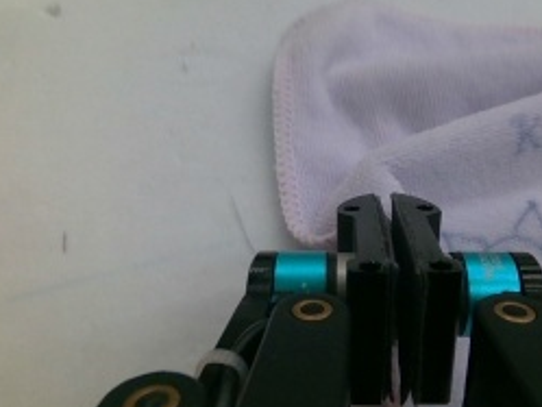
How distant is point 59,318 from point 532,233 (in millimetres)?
114

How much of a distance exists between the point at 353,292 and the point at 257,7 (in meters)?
0.143

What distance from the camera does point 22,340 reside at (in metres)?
0.111

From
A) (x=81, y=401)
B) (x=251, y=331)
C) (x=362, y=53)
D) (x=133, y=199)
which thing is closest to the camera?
(x=251, y=331)

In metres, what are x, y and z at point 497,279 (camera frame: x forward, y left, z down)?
(0.074, -0.038, 0.013)

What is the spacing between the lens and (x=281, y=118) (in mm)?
135

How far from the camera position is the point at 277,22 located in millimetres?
180

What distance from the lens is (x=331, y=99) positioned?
141mm

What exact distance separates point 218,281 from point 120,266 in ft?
0.080

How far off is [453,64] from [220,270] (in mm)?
101

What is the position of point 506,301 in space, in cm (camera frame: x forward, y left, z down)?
(6.8, -3.6, 1.5)

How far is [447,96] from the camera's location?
0.476ft

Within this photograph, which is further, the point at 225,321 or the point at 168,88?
the point at 168,88

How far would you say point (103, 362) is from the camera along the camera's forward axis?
10.8 cm

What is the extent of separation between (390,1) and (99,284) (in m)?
0.152

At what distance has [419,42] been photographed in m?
0.163

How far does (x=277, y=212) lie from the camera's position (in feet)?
0.400

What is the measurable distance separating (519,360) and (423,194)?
0.067 meters

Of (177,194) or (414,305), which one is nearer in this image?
(414,305)

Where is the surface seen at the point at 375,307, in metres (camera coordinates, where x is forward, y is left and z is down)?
(0.075, -0.017, 0.017)

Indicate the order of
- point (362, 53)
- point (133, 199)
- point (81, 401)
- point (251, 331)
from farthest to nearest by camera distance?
1. point (362, 53)
2. point (133, 199)
3. point (81, 401)
4. point (251, 331)

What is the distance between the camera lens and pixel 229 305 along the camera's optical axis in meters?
0.114

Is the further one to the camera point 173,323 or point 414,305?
point 173,323
